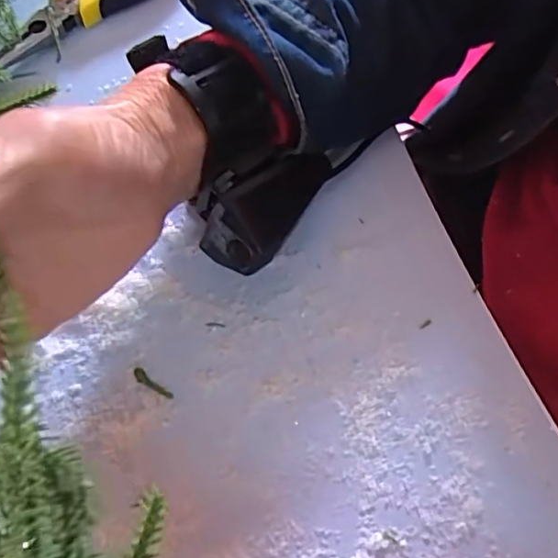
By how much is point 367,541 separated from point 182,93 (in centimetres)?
18.0

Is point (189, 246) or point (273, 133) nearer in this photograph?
point (273, 133)

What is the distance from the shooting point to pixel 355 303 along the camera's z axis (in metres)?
0.26

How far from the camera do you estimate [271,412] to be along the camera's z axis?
24.1 cm

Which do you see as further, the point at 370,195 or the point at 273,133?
the point at 370,195

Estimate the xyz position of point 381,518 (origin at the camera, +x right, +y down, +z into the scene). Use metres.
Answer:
(0.038, 0.089, 0.226)

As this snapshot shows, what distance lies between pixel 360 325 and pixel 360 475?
2.39 inches

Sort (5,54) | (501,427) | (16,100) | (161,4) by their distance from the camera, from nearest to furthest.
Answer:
1. (501,427)
2. (16,100)
3. (5,54)
4. (161,4)

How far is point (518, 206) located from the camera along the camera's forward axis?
13.43 inches

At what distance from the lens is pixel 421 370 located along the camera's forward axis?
0.817 ft

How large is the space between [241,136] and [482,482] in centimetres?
16.6

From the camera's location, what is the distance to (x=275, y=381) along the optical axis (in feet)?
0.81

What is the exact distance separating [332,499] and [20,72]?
26.7 cm

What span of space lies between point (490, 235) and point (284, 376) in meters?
0.18

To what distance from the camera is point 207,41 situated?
219 mm

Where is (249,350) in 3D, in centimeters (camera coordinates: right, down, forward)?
(-1.3, 3.0, 25.1)

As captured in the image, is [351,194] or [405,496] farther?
[351,194]

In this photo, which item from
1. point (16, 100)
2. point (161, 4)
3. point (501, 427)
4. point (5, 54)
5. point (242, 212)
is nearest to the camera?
point (242, 212)

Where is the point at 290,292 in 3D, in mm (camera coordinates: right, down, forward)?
(5, 6, 263)

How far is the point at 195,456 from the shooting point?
0.23 metres

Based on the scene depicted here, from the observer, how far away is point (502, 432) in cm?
23.9

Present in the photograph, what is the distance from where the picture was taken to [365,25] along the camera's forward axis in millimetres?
241

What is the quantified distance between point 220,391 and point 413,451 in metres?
0.08
